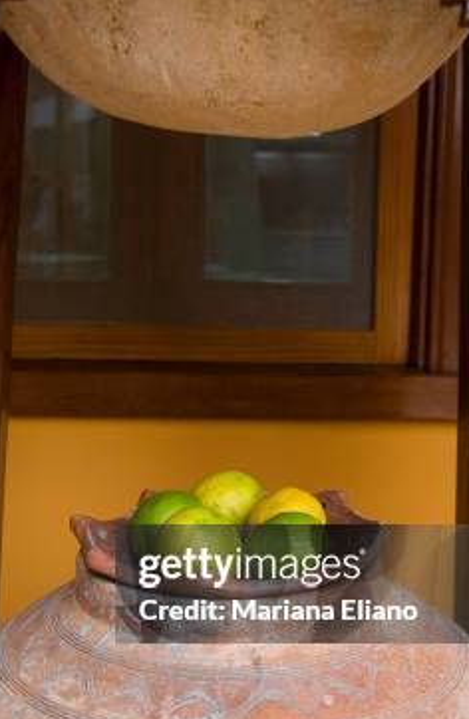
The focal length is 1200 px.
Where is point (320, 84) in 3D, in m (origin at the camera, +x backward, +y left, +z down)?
(-0.88, -0.06, -0.20)

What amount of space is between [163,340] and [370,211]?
0.36 m

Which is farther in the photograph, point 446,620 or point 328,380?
point 328,380

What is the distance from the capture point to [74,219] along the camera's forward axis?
5.85 ft

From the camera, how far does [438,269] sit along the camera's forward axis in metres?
1.74

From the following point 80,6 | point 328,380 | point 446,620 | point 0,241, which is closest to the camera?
point 80,6

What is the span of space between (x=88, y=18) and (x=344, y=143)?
0.98 metres

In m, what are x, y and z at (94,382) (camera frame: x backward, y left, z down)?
(-1.73, 0.20, 0.03)

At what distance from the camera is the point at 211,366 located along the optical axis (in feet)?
5.78

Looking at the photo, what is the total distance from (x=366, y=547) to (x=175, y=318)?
2.78 feet

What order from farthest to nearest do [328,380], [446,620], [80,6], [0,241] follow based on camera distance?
[328,380]
[0,241]
[446,620]
[80,6]

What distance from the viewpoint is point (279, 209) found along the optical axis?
1.79 meters

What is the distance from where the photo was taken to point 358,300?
181 centimetres

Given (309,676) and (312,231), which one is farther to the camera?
(312,231)

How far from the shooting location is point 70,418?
69.1 inches

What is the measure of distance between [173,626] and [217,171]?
1.01 m

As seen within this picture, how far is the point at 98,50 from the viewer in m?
0.87

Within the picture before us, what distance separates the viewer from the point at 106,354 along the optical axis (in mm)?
1793

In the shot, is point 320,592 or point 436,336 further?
point 436,336

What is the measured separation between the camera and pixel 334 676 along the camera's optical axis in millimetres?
884

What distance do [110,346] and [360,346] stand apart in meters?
0.37

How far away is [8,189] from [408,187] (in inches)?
28.7

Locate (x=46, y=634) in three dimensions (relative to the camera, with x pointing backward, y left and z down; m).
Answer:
(-0.95, 0.15, 0.22)
